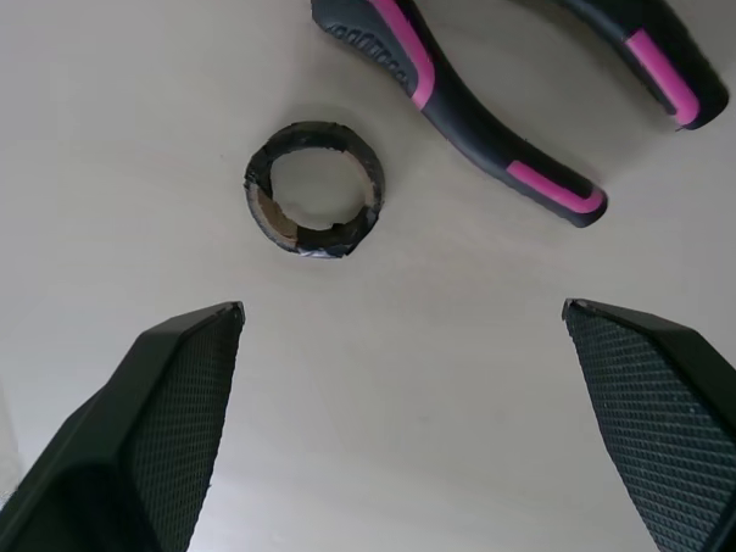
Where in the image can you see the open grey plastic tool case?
No open grey plastic tool case in view.
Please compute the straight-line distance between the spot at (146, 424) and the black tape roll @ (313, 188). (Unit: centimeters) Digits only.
10.2
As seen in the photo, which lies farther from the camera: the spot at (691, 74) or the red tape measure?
Not in view.
